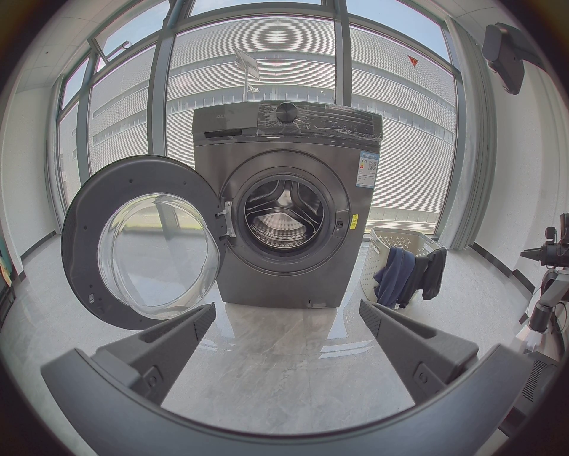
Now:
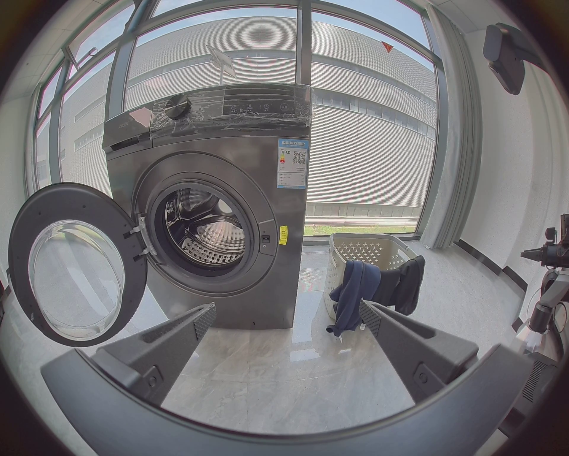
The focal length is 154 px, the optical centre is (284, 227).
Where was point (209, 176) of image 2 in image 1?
[306, 172]
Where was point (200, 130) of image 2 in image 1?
[306, 136]
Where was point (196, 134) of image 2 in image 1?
[300, 138]
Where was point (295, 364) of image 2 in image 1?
[344, 337]
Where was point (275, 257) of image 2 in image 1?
[344, 240]
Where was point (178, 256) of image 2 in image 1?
[251, 239]
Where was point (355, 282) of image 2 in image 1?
[397, 264]
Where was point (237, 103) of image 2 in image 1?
[335, 121]
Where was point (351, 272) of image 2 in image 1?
[394, 256]
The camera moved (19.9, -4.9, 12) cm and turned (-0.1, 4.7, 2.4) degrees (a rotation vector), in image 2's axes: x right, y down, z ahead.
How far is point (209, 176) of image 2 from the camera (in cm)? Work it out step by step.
In image 1: (306, 172)
Lens distortion: too large to triangulate
Estimated depth ~ 33.4 cm
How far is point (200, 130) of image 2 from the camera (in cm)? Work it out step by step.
In image 1: (306, 136)
Lens distortion: too large to triangulate
Estimated depth ~ 27.6 cm
